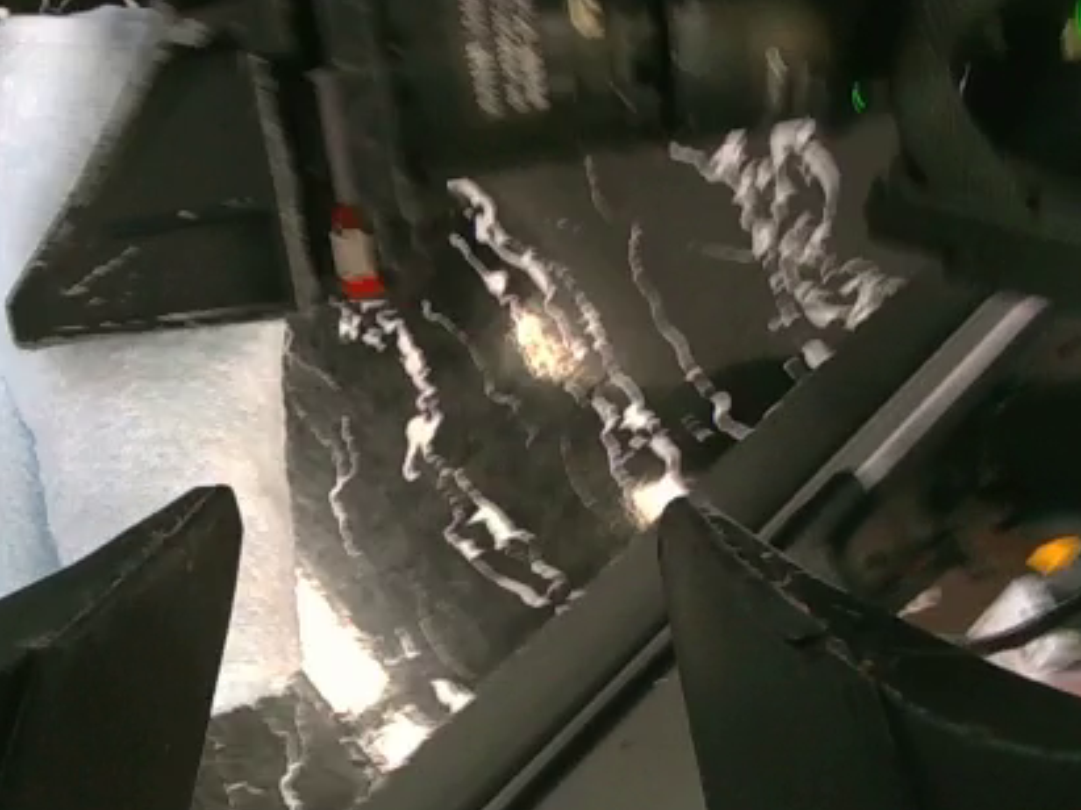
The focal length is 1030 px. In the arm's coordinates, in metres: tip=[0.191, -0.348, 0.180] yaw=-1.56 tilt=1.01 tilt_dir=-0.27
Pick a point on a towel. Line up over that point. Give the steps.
Towel: pixel (138, 419)
Spot straight below the gripper: (220, 505)
Gap right in the picture ≈ -0.029 m
Gap up in the picture ≈ 0.022 m
Picture right, in the arm's axes = (cos(yaw), sin(yaw)) = (cos(-1.56), sin(-1.56)) = (0.011, -1.000)
Picture up, in the arm's axes = (-sin(yaw), cos(yaw)) = (1.000, 0.011)
Move = gap right × picture right + gap up × picture up = -0.029 × (0.011, -1.000) + 0.022 × (1.000, 0.011) = (0.022, 0.029) m
Goal = tip + move = (0.191, -0.348) + (0.022, 0.029) = (0.213, -0.319) m
Length of the move = √(0.022² + 0.029²) = 0.036 m
Lined up to begin with (within 0.02 m)? 0.036 ≥ 0.02, so no
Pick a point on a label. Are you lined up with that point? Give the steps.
Label: pixel (495, 6)
Spot straight below the gripper: (220, 505)
Gap right in the picture ≈ 0.025 m
Gap up in the picture ≈ 0.101 m
Picture right, in the arm's axes = (cos(yaw), sin(yaw)) = (cos(-1.56), sin(-1.56)) = (0.011, -1.000)
Picture up, in the arm's axes = (-sin(yaw), cos(yaw)) = (1.000, 0.011)
Move = gap right × picture right + gap up × picture up = 0.025 × (0.011, -1.000) + 0.101 × (1.000, 0.011) = (0.101, -0.024) m
Goal = tip + move = (0.191, -0.348) + (0.101, -0.024) = (0.292, -0.372) m
Length of the move = √(0.101² + (-0.024)²) = 0.104 m
Lined up (within 0.02 m)? 0.104 ≥ 0.02, so no
